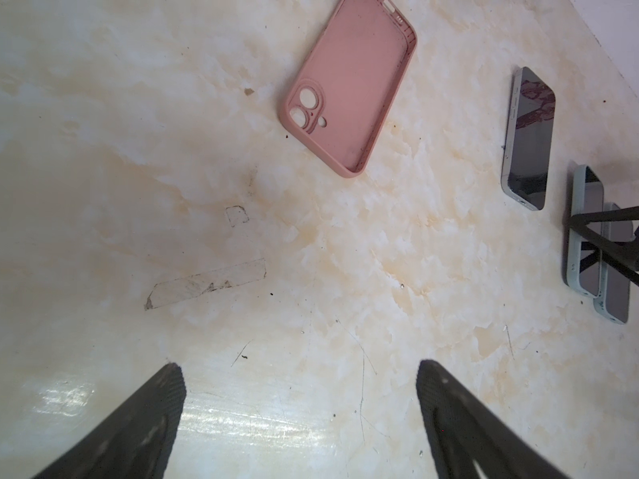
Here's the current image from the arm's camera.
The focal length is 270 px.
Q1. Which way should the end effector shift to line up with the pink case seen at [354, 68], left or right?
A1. Right.

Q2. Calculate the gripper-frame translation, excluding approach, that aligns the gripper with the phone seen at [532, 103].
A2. 27.3 centimeters to the right, 6.9 centimeters up.

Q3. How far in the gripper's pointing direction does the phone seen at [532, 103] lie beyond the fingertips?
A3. Approximately 27.0 centimeters.

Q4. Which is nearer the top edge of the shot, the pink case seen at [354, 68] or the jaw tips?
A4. The pink case seen at [354, 68].

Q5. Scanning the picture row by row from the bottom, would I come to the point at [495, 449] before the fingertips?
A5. Yes.

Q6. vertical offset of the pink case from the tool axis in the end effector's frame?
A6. 9.8 centimeters up.

